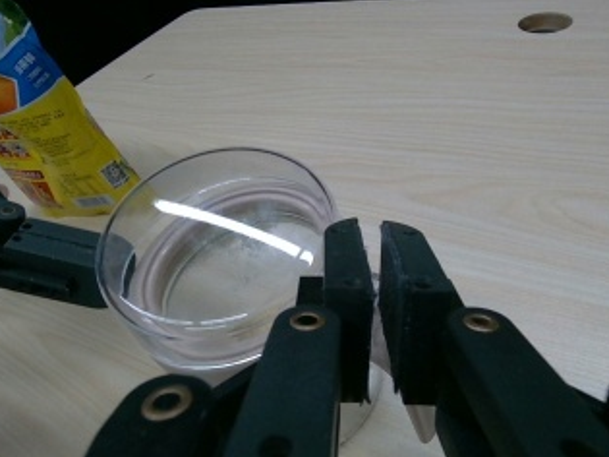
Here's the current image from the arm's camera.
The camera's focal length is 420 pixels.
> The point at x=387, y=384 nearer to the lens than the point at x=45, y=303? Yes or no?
yes
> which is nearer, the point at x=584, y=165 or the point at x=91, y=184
the point at x=584, y=165
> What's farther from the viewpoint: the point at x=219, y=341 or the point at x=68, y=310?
the point at x=68, y=310
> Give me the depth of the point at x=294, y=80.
44.1 cm
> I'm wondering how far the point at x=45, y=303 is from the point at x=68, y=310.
2.4 cm
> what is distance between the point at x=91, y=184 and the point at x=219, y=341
25.2 cm
